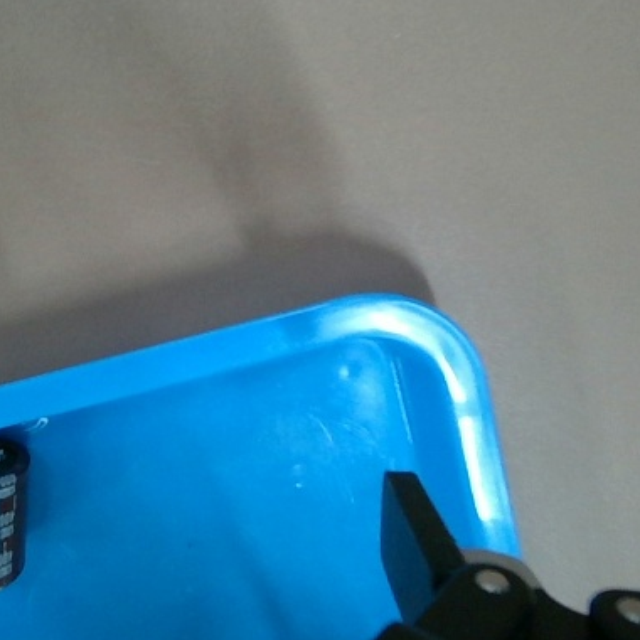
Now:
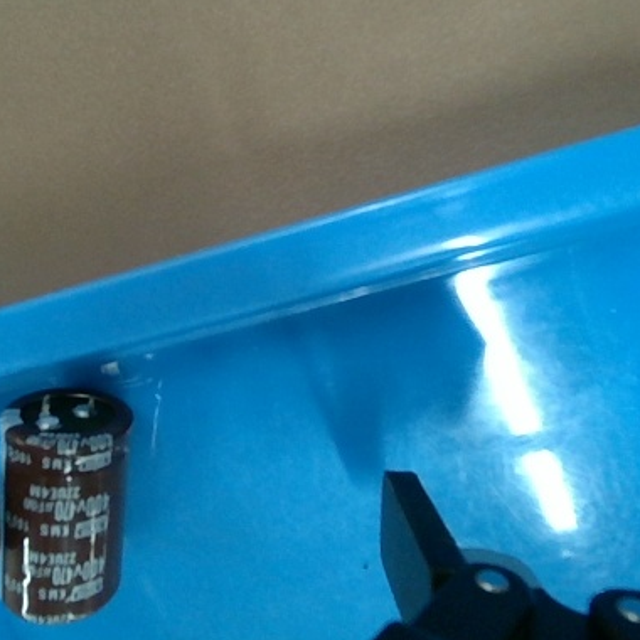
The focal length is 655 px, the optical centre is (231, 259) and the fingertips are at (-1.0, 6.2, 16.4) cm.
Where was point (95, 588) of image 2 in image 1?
[6, 571]
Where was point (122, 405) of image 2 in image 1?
[23, 449]
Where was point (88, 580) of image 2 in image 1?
[2, 566]
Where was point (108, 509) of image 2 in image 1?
[14, 521]
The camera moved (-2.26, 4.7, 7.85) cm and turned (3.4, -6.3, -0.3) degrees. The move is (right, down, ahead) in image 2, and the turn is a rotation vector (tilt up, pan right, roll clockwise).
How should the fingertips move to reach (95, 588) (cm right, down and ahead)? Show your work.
Match in image 1: (6, 571)
Lens distortion: small, but the point shifts too little to triangulate reliably
Estimated depth ≈ 14.7 cm
Right of the camera = (x - centre x) · depth / focal length = (95 - 231) · 14.7 / 655 = -3.1 cm
Down from the camera = (y - centre y) · depth / focal length = (588 - 259) · 14.7 / 655 = 7.4 cm
Offset = (right, down, depth) - fingertips = (-3.1, 7.4, 14.7) - (-1.0, 6.2, 16.4) = (-2.1, 1.2, -1.7) cm
Between the fingers? maybe
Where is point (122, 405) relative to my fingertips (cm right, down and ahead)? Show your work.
Match in image 1: (23, 449)
Lens distortion: small
Without the rotation = (23, 449) rotated by (-3.4, 6.3, 0.3) degrees = (96, 485)
Parallax in y = 485 - 405 = 80 px
Pixels from centre = 485 - 259 = 226 px
Depth = (focal length · move down - pixels from centre · move ahead) / parallax = (655 · 4.7 - 226 · 7.85) / 80 = (3078.5 - 1774.1) / 80 = 1304.4 / 80 = 16.3 cm
Right of the camera = (x - centre x) · depth / focal length = (122 - 231) · 16.3 / 655 = -2.7 cm
Down from the camera = (y - centre y) · depth / focal length = (405 - 259) · 16.3 / 655 = 3.6 cm
Offset = (right, down, depth) - fingertips = (-2.7, 3.6, 16.3) - (-1.0, 6.2, 16.4) = (-1.7, -2.6, -0.1) cm
Between the fingers? no
